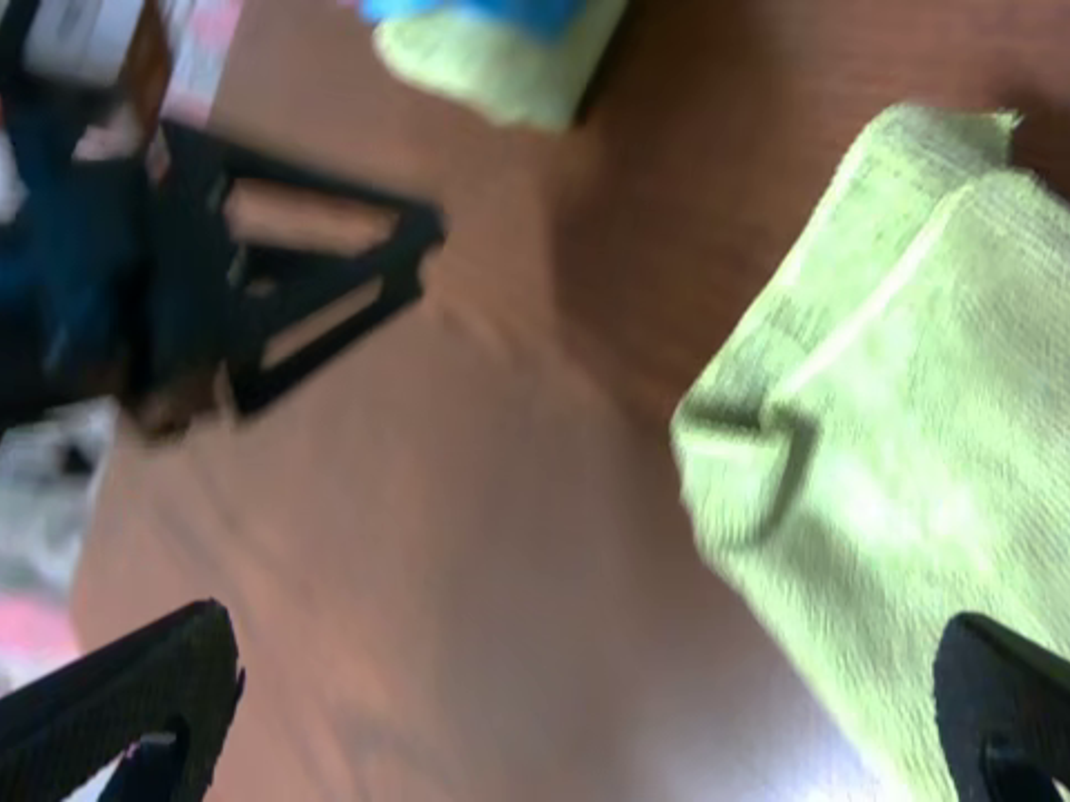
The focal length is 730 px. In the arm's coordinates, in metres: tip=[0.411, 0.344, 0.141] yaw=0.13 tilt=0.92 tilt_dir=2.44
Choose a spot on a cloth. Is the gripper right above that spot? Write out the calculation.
Cloth: at (990, 433)
Going straight down, the gripper lands at: (874, 612)
Offset right in the image: about 0.030 m
Offset up in the image: about 0.039 m
Image right, in the arm's axes = (cos(yaw), sin(yaw)) = (cos(0.13), sin(0.13)) = (0.992, 0.130)
Image up, in the arm's axes = (-sin(yaw), cos(yaw)) = (-0.130, 0.992)
Move = offset right * image right + offset up * image up = 0.030 * (0.992, 0.130) + 0.039 * (-0.130, 0.992) = (0.025, 0.043) m
Goal = tip + move = (0.411, 0.344) + (0.025, 0.043) = (0.436, 0.387) m
Distance to move = sqrt(0.025^2 + 0.043^2) = 0.050 m
Lined up (within 0.02 m)? 0.050 >= 0.02, so no
